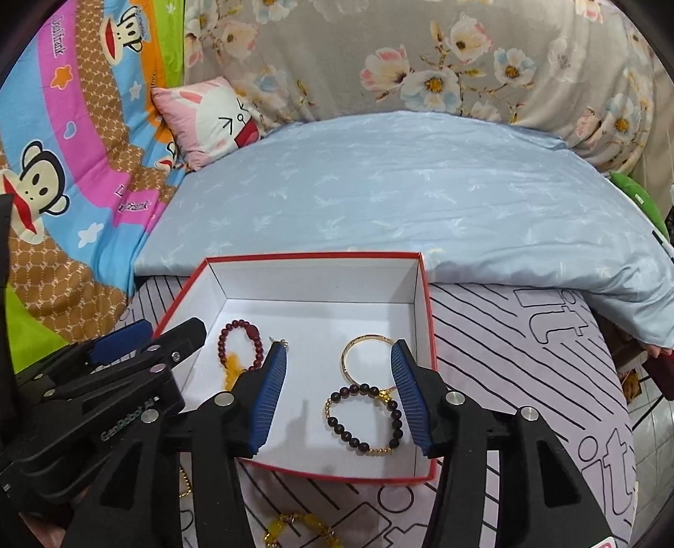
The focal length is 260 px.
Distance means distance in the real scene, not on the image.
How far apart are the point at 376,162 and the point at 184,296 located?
0.439m

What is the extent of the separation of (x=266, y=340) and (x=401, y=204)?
0.253m

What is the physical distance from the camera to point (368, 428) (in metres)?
0.175

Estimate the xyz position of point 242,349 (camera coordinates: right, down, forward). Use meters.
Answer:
(-0.095, 0.075, 0.245)

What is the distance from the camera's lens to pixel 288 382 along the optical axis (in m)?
0.214

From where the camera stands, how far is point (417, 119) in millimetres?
752

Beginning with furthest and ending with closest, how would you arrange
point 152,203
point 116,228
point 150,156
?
point 150,156 > point 152,203 > point 116,228

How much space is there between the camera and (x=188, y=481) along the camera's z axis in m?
0.141

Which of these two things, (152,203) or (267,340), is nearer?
(267,340)

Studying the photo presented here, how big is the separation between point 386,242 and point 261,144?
708mm

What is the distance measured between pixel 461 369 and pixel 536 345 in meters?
0.090

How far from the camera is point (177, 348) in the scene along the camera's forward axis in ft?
0.368

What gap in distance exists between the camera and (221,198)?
1.535 feet

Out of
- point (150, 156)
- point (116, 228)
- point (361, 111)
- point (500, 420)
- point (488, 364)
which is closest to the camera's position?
point (500, 420)

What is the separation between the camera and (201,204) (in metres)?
0.463

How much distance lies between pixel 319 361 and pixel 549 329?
241mm

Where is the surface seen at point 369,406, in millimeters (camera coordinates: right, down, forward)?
(26, 104, 189)

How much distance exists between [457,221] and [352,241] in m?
0.142

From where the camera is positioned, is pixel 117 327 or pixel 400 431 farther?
pixel 117 327

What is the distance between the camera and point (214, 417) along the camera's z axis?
0.064m

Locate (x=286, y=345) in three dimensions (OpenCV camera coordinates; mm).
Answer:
(-48, 68, 242)

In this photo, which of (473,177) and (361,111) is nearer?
(473,177)

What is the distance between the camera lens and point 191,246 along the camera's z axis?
0.348m
